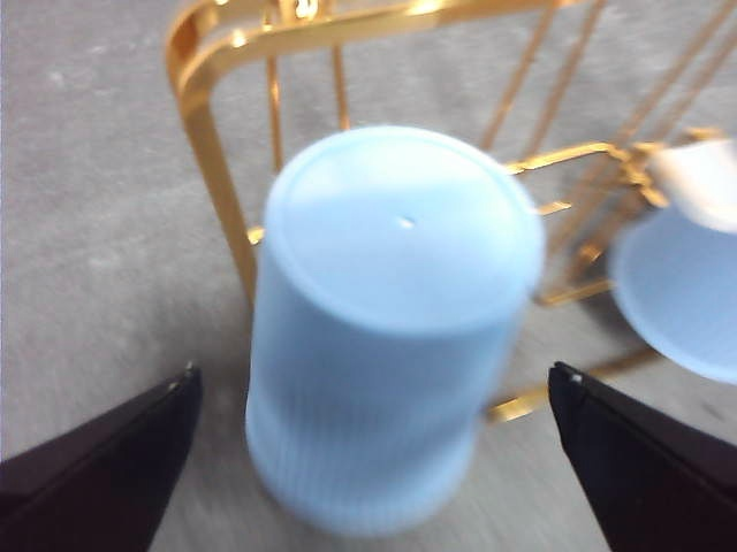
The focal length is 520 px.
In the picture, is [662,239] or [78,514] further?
[662,239]

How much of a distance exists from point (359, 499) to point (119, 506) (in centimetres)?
7.9

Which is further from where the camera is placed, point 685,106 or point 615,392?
point 685,106

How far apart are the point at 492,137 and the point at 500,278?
23.9cm

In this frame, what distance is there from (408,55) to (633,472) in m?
0.309

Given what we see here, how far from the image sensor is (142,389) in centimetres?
23.7

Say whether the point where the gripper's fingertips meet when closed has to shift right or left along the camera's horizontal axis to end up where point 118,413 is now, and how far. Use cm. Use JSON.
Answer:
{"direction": "left", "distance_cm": 5.1}

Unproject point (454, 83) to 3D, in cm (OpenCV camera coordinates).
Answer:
(5.0, -12.5, 33.7)

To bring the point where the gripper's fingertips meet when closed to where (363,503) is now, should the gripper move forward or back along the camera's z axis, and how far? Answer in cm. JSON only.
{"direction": "forward", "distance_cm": 2.7}

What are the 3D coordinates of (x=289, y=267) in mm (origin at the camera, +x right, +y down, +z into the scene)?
(-17, -2, 101)

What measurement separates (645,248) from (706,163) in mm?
102

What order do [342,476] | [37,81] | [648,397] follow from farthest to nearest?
[37,81]
[648,397]
[342,476]

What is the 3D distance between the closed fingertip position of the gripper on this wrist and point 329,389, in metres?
0.018

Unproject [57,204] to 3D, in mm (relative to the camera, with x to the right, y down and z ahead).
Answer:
(-170, -39, 279)

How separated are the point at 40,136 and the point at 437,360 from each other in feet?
0.976

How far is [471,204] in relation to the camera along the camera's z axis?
0.110 meters

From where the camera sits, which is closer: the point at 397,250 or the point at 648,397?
the point at 397,250

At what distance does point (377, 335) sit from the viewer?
0.098 meters

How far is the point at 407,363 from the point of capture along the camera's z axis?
0.344 feet

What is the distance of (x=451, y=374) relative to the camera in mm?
112

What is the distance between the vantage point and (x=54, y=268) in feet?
0.858

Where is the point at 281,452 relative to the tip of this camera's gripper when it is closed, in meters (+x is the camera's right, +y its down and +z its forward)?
(-0.028, 0.024, 0.020)

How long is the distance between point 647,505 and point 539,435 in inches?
5.86

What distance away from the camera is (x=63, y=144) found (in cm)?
29.7

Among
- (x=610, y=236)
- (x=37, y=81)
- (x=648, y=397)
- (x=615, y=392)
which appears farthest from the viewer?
(x=37, y=81)

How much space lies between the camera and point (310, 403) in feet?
0.413

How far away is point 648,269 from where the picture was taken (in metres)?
0.219
